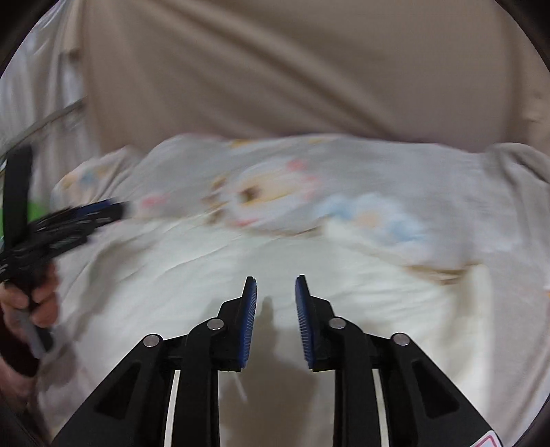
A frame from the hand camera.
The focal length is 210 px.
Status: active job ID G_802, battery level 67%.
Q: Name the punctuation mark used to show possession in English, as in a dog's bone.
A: The apostrophe
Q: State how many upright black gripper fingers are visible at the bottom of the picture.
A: Two
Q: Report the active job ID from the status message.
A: G_802
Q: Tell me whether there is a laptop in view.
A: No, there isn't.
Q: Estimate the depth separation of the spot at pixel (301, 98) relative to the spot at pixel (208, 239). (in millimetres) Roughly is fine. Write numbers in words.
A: One hundred nineteen millimetres
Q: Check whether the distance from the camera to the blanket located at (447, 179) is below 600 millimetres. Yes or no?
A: Yes
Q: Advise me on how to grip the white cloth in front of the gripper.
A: Pinch a raised fold of the cloth between the fingers and lift it gently.
